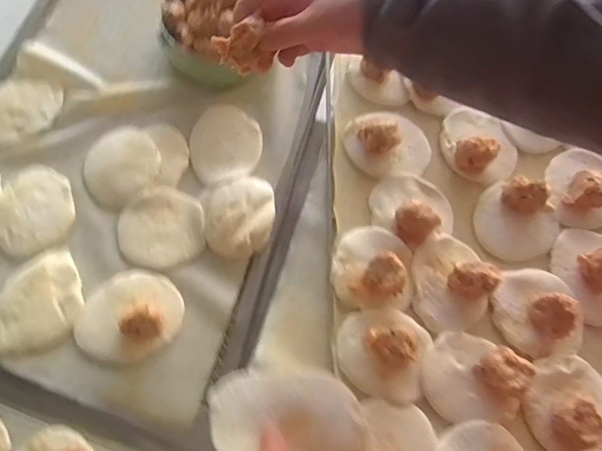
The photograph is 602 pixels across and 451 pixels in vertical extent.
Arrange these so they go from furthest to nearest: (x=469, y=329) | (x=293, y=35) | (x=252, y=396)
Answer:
1. (x=469, y=329)
2. (x=293, y=35)
3. (x=252, y=396)

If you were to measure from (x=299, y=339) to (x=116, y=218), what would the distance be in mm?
238

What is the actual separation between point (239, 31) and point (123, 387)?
1.153ft

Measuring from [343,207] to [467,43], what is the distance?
0.747 ft

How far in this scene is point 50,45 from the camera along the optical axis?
587 millimetres

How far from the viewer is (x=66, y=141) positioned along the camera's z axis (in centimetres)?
53.8

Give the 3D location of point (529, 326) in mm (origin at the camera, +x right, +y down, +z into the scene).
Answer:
(229, 102, 519)

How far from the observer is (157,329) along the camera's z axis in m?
0.45

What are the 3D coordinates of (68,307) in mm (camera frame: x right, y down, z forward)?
(-239, 85, 462)

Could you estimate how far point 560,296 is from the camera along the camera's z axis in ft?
1.65

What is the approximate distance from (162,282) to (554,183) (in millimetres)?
467

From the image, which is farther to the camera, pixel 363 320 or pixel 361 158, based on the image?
pixel 361 158

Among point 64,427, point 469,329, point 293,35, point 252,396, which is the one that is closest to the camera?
point 252,396

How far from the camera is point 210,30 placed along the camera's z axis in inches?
21.41

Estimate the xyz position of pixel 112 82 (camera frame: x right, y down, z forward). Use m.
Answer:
(-0.241, -0.182, 0.579)

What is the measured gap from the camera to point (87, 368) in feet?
1.49

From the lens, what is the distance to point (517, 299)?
0.53m

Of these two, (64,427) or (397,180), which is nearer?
(64,427)

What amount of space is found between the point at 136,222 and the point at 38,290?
4.83 inches

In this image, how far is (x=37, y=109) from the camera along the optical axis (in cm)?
53.6

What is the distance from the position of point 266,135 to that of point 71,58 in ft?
0.90

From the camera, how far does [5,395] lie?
447 millimetres

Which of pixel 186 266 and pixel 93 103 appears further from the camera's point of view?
pixel 93 103
